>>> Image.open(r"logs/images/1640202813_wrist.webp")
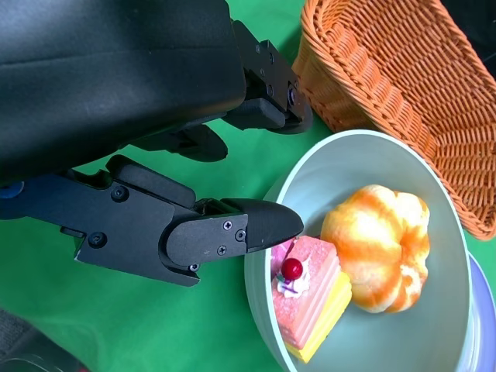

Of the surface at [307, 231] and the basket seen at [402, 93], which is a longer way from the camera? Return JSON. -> {"estimate": "basket seen at [402, 93]"}
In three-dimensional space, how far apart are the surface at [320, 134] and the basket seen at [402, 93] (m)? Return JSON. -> {"estimate_m": 0.157}
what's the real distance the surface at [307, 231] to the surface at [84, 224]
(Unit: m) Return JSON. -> {"estimate_m": 0.208}
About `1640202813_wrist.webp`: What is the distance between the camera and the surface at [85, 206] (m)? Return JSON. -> {"estimate_m": 0.093}
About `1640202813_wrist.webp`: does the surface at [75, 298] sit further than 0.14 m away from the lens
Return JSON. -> {"estimate": true}
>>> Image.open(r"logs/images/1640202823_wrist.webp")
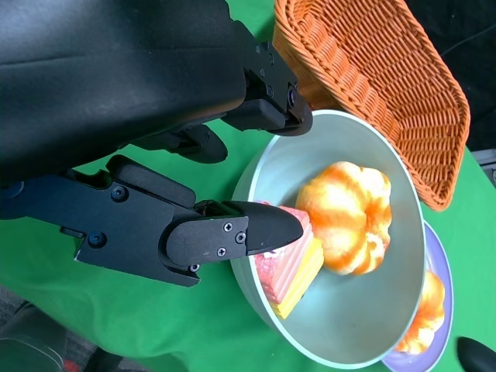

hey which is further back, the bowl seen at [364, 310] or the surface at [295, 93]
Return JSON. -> {"estimate": "bowl seen at [364, 310]"}
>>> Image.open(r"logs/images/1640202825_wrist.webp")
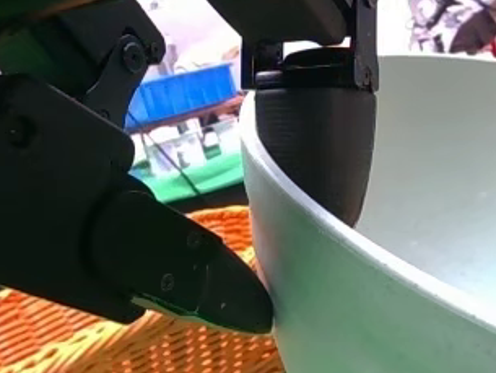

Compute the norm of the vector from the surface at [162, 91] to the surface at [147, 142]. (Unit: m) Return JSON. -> {"estimate_m": 0.113}
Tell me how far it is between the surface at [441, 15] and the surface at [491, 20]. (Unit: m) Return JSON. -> {"estimate_m": 0.450}
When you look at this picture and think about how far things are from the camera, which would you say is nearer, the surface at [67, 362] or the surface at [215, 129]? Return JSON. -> {"estimate": "surface at [67, 362]"}
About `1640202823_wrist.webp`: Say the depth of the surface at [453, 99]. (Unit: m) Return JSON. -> {"estimate_m": 0.413}
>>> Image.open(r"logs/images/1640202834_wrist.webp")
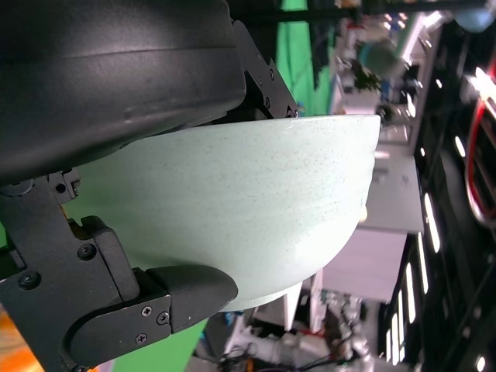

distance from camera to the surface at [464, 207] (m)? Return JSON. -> {"estimate_m": 4.032}
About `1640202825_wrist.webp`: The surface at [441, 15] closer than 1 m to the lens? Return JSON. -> {"estimate": false}
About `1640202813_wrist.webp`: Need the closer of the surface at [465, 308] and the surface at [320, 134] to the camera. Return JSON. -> {"estimate": "surface at [465, 308]"}
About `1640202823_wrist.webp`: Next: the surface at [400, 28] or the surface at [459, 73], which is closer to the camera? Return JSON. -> {"estimate": "surface at [400, 28]"}
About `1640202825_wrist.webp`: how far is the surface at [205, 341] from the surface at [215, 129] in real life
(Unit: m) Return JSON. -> {"estimate_m": 0.829}
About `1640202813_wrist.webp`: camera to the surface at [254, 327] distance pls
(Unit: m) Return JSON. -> {"estimate_m": 0.259}
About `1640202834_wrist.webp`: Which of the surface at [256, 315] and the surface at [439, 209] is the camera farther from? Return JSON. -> {"estimate": "surface at [439, 209]"}
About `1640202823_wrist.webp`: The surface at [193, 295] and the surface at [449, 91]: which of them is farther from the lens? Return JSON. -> {"estimate": "surface at [449, 91]"}
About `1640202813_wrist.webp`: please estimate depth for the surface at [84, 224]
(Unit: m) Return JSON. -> {"estimate_m": 0.093}
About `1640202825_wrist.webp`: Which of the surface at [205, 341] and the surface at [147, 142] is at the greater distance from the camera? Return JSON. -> {"estimate": "surface at [147, 142]"}
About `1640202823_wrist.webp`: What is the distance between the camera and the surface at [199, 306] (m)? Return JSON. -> {"estimate_m": 0.263}
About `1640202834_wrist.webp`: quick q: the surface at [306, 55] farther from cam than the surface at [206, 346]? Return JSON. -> {"estimate": false}
